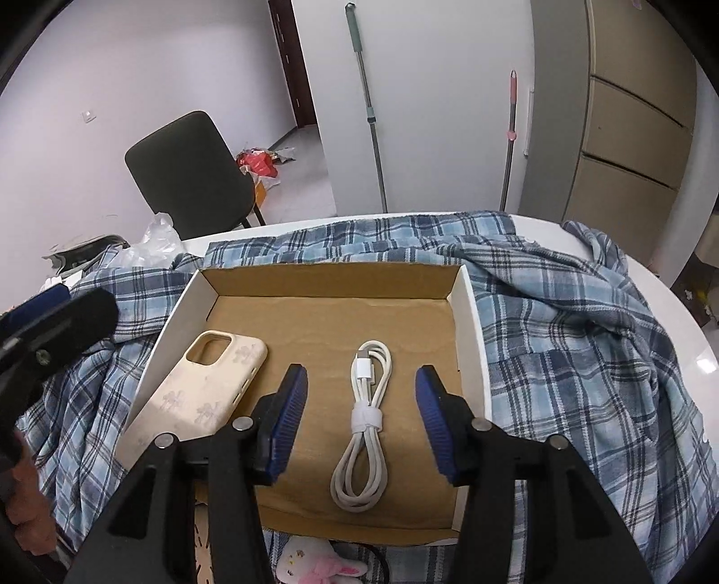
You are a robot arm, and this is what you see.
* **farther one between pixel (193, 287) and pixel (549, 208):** pixel (549, 208)
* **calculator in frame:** no
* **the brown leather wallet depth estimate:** not in frame
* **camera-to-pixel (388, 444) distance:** 15.9 cm
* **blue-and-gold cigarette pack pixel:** not visible
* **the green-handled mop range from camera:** 93.6 cm
